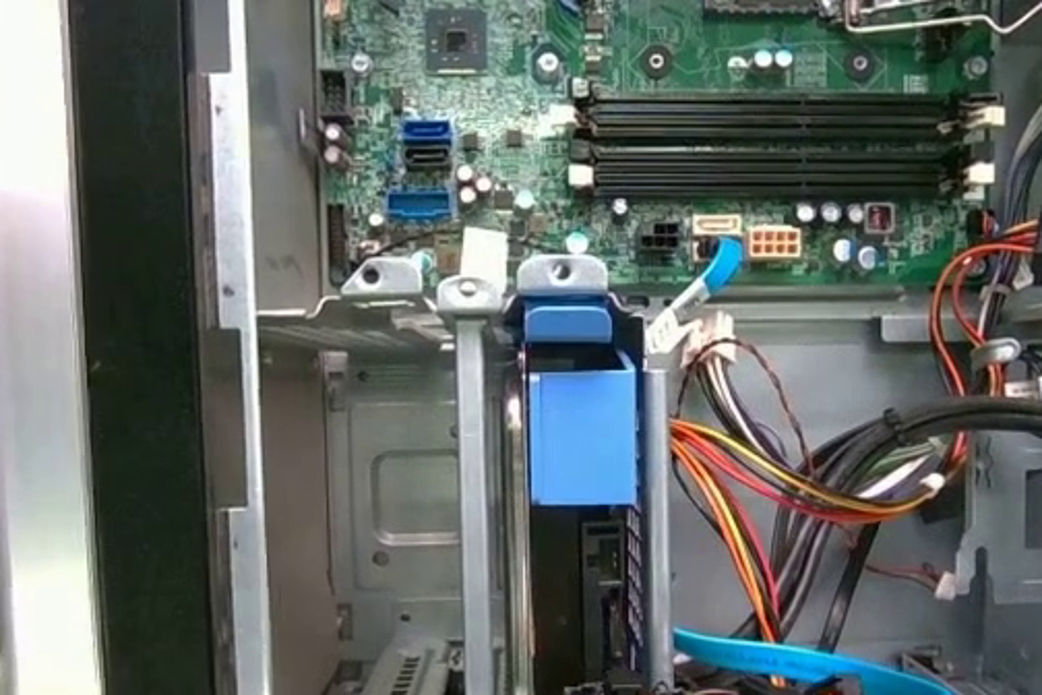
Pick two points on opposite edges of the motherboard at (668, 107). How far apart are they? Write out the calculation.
Actual size ≈ 23.0 cm
Edge pixels: (319, 107), (983, 107)
Size in the image = 983 - 319 = 664 px
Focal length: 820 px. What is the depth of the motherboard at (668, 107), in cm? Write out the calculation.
Depth = focal length · actual size / size in the image = 820 · 23.0 / 664 = 28.4 cm
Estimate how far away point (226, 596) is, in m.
0.144
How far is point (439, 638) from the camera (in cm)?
31.0
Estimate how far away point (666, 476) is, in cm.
16.9
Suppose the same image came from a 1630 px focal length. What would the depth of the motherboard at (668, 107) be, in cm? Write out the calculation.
Depth = focal length · actual size / size in the image = 1630 · 23.0 / 664 = 56.5 cm
